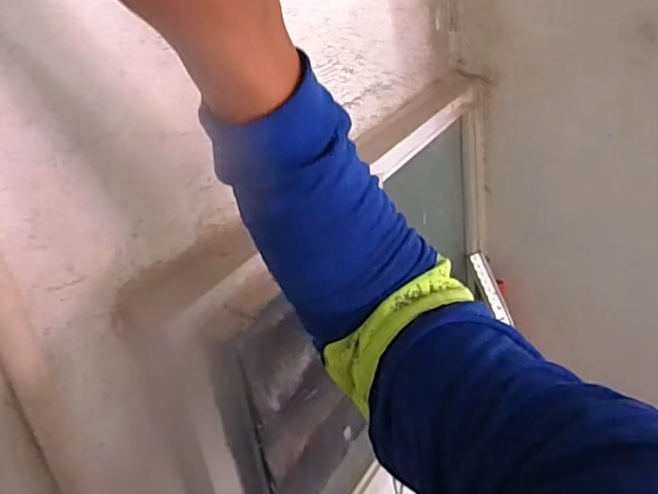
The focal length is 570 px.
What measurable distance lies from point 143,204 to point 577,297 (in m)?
0.819

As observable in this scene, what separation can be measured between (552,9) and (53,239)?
2.414 feet

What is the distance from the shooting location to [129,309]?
52.7 centimetres

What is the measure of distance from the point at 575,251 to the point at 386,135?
1.463 ft

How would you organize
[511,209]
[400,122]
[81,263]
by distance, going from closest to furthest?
[81,263] < [400,122] < [511,209]

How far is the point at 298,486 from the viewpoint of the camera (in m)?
0.662

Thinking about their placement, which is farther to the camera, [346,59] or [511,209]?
[511,209]

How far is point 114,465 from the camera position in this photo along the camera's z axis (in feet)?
1.799

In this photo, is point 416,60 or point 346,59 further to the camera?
point 416,60

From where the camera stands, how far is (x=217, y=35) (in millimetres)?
213

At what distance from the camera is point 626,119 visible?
0.827 m

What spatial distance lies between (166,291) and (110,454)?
0.143m

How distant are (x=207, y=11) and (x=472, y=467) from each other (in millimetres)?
223

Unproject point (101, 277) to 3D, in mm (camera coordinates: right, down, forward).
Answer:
(-190, 21, 494)

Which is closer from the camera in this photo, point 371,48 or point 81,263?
point 81,263

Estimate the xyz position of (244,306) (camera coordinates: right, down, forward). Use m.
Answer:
(-0.076, 0.049, 0.534)

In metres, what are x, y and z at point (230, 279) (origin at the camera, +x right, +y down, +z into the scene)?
(-0.090, 0.024, 0.540)

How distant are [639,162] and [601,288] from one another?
9.74 inches

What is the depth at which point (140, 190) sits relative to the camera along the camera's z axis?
0.497m

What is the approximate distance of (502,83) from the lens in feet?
2.996

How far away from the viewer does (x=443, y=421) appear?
29.0 cm

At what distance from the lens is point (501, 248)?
108.2cm

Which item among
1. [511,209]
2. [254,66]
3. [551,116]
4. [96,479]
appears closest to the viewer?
[254,66]
